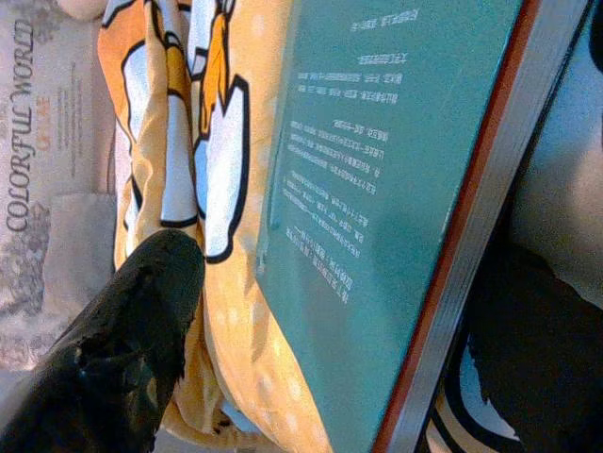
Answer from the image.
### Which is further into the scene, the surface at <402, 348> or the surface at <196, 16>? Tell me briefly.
The surface at <196, 16>, I'd say.

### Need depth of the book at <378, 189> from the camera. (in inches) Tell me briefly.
That's 3.7 in.

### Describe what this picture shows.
Dark gripper fingers are on either side of a teal-covered book, with yellow cartoon-print fabric beside it and a pale patterned item reading "COLORFUL WORLD" at the left.

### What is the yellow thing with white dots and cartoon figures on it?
It is a soft piece of printed cloth.

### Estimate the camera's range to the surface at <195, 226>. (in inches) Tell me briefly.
Around 12.3 in.

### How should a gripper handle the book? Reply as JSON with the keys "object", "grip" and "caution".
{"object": "book", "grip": "close the fingers across both covers and hold it firmly", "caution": "keep it closed and avoid bending the covers or pages"}

